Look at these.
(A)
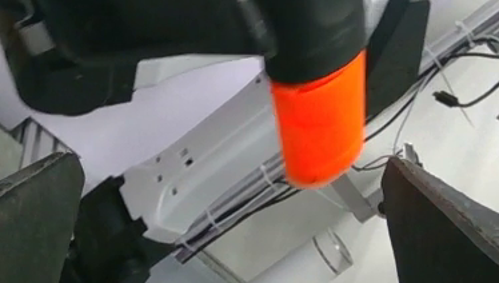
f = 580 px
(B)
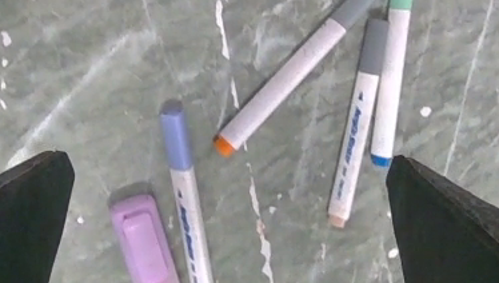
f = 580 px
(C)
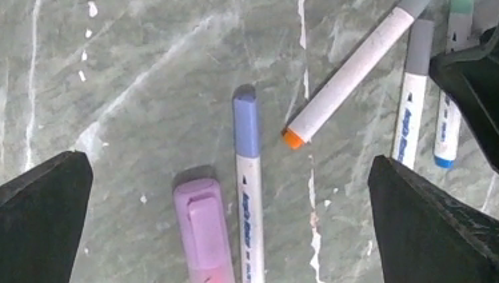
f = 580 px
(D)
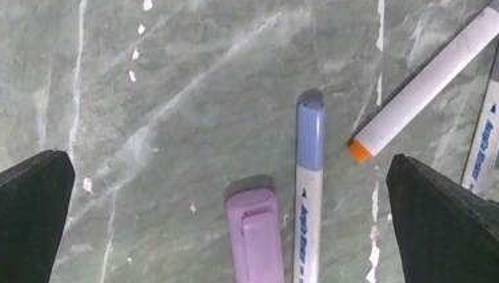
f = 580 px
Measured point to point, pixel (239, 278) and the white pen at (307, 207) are 4.7 cm apart.
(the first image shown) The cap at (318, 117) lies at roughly 12.8 cm from the camera.
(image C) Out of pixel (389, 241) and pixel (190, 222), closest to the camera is pixel (389, 241).
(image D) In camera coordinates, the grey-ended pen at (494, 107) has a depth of 28.3 cm.
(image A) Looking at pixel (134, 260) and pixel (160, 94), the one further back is pixel (160, 94).
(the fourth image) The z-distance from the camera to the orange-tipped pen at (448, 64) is 26.0 cm.
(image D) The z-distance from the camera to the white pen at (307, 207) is 27.4 cm.
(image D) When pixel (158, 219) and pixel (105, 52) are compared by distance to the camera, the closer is pixel (105, 52).
